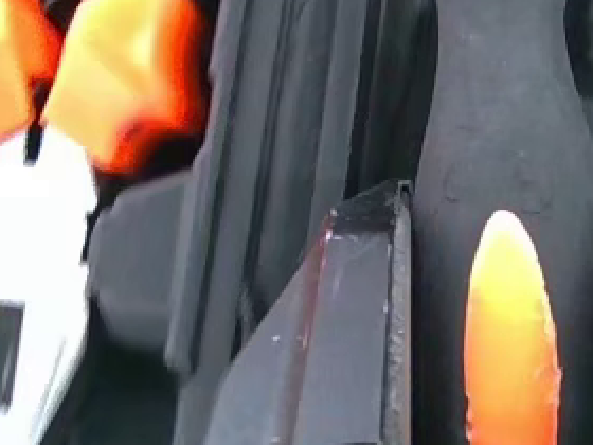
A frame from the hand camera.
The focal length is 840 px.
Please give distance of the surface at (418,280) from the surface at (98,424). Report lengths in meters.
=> 0.058 m
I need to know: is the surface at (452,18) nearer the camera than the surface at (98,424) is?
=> yes
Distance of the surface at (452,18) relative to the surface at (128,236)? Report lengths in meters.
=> 0.053 m
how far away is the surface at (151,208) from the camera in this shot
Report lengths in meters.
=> 0.116 m
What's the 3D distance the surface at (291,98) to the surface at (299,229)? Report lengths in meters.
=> 0.017 m
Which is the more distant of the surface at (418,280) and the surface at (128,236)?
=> the surface at (128,236)
